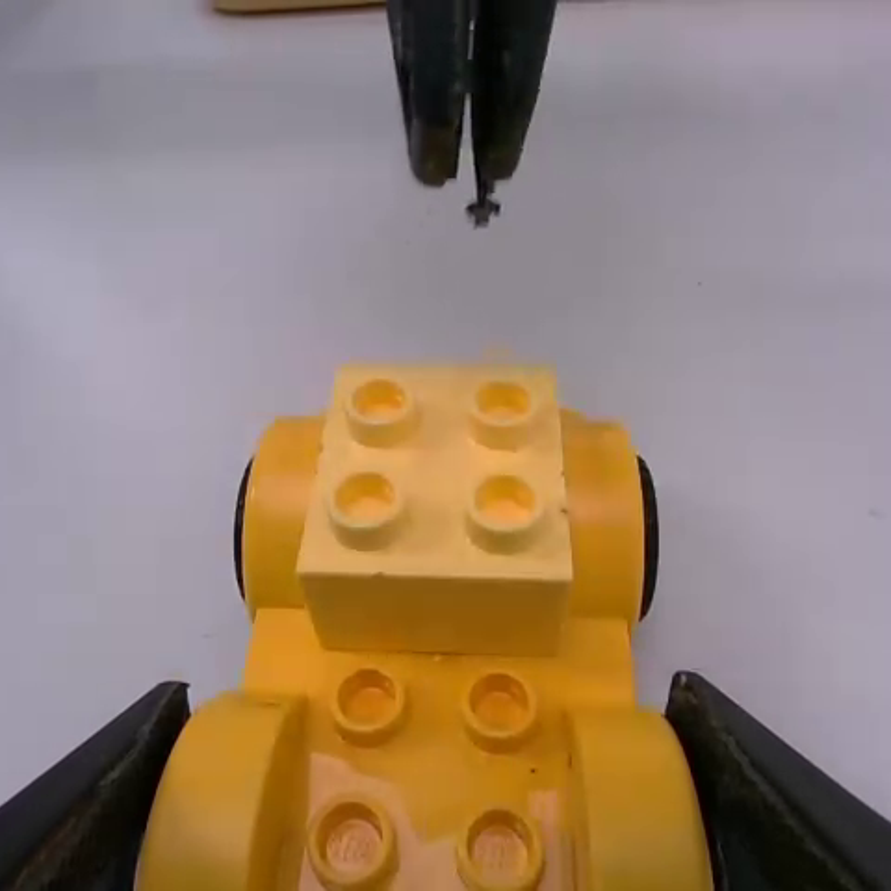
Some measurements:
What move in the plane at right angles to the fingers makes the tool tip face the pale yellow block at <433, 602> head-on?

0.0 inches right, then 0.8 inches up.

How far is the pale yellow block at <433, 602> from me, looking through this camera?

About 3.4 inches.

